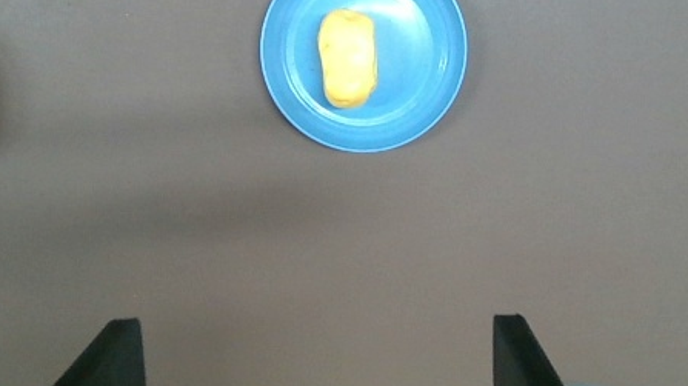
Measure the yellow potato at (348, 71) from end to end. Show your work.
Real span ≈ 9.1 cm
Endpoints: (344, 9), (351, 107)
Span in pixels = √((351 - 344)² + (107 - 9)²) = 98 px
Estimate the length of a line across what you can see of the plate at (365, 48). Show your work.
Real span ≈ 19.8 cm
Endpoints: (260, 48), (467, 48)
Span in pixels = 467 - 260 = 207 px
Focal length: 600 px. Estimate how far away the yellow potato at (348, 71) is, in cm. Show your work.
Distance = focal length × real span / span in pixels = 600 × 9.1 / 98 = 55.7 cm
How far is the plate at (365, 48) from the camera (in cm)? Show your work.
Distance = focal length × real span / span in pixels = 600 × 19.8 / 207 = 57.4 cm
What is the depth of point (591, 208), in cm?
61.1
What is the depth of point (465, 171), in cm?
60.7
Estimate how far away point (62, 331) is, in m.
0.636
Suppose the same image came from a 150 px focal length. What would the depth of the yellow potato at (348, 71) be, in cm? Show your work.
Distance = focal length × real span / span in pixels = 150 × 9.1 / 98 = 13.9 cm
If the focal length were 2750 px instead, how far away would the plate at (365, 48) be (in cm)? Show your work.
Distance = focal length × real span / span in pixels = 2750 × 19.8 / 207 = 263.0 cm
